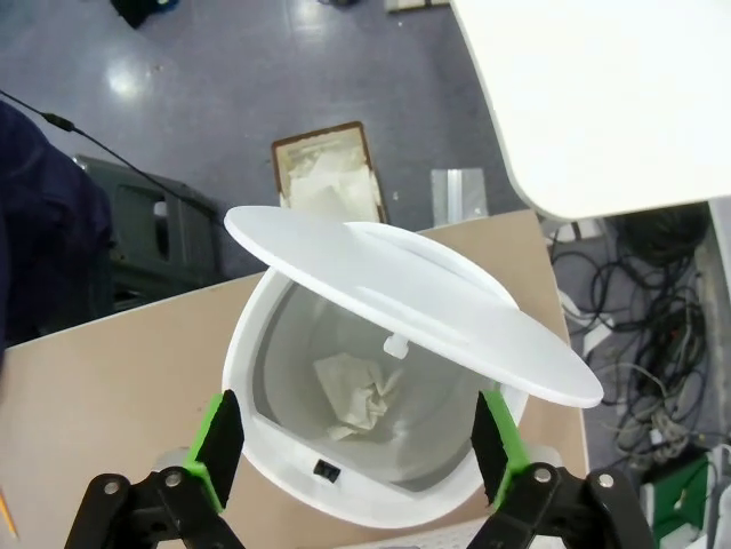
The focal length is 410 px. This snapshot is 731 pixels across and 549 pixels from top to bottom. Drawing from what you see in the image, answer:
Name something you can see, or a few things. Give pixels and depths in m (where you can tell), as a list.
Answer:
- white lidded bin [268, 344]
- crumpled paper [356, 395]: 0.299 m

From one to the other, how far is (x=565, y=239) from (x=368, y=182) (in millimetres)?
602

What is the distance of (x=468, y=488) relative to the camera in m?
0.17

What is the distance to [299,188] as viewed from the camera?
3.425 ft

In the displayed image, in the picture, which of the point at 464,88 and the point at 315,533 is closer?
the point at 315,533

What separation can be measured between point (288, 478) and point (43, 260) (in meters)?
0.55

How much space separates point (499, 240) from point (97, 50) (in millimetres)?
1974

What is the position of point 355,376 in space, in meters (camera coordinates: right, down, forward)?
(-0.007, 0.067, 0.301)

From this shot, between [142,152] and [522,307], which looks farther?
[142,152]

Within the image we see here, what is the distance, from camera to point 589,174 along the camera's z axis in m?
0.30

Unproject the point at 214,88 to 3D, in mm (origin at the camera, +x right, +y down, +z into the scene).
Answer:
(-534, -696, 1289)

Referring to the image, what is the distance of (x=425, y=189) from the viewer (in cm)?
119.0

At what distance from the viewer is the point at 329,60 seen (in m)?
1.25

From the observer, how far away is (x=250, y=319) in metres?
0.18

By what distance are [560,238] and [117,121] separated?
163.0 cm

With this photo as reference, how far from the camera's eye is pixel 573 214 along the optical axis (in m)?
0.30

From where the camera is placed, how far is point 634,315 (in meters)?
1.08

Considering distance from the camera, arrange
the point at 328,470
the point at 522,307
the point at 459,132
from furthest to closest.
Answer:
1. the point at 459,132
2. the point at 522,307
3. the point at 328,470
